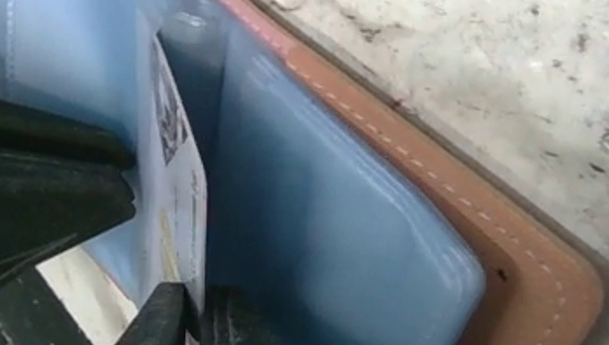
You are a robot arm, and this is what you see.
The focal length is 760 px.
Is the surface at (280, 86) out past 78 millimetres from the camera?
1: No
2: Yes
2
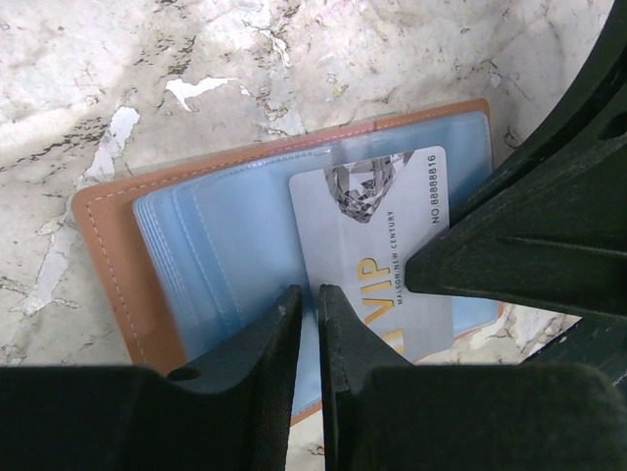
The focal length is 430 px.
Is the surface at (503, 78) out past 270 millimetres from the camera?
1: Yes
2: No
2
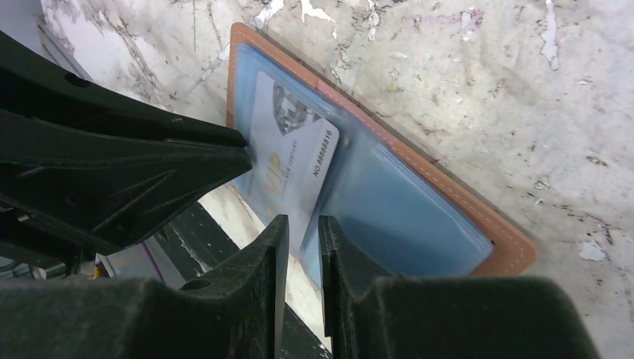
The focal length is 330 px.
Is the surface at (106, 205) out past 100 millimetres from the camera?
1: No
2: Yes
2
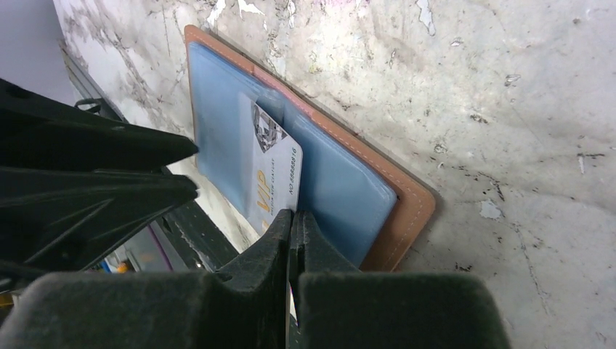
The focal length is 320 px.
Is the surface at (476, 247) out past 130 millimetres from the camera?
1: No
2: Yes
1
